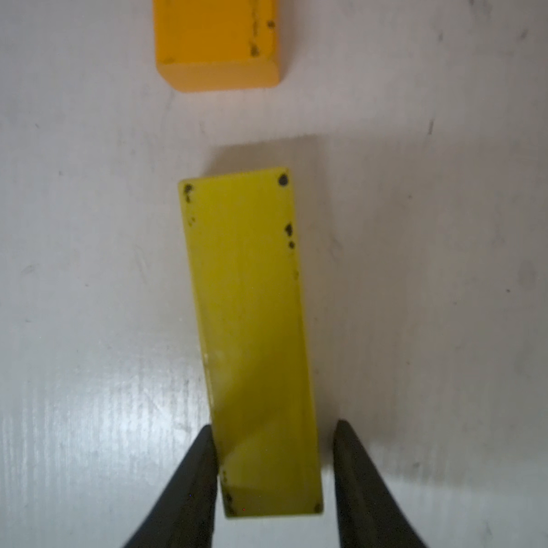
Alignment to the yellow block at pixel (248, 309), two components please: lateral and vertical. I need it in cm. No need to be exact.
Left: 0 centimeters, up: 5 centimeters
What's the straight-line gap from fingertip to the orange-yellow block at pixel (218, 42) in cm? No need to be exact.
10 centimeters
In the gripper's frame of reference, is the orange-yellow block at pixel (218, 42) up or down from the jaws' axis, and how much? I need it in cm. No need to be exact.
Up: 10 centimeters
